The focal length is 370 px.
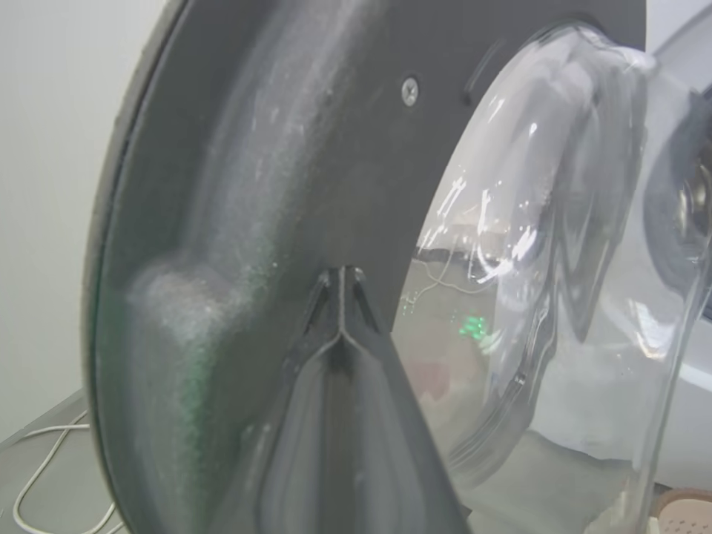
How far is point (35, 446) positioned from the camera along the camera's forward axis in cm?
75.9

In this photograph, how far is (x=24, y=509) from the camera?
63.4 cm

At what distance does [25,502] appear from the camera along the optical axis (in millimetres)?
643

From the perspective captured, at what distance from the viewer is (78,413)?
835 mm

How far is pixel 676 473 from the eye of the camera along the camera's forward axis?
0.524m

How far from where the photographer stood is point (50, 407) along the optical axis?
31.89 inches

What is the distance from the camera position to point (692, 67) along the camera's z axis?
33.9 cm

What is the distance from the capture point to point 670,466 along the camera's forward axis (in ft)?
1.717
